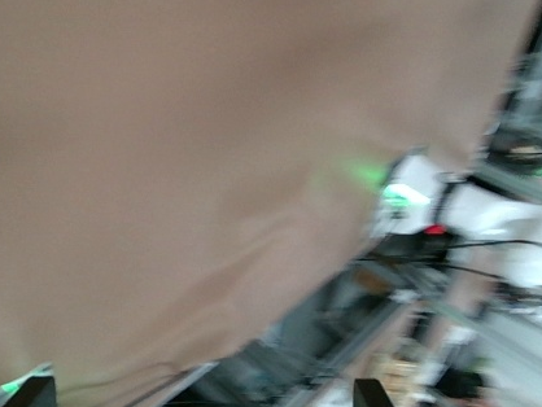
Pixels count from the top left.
How far would I have to move to get from the spot at (352, 39) to the spot at (90, 113) in a straight line?
A: 230 mm
B: 497 mm
B
How far away from the viewer does the spot at (156, 271) sit?
A: 387 mm
B: 685 mm
C: 1214 mm
D: 2151 mm
B
Out of the spot at (34, 105) and the spot at (352, 39), which is closer in?
A: the spot at (352, 39)
B: the spot at (34, 105)
B
The spot at (129, 223) or the spot at (270, 93): which one is farther away from the camera?
A: the spot at (270, 93)
B: the spot at (129, 223)
A
Based on this photo, what's the distance between the spot at (43, 281) and the spot at (34, 105)?
A: 54 mm
B: 203 mm
C: 104 mm
B
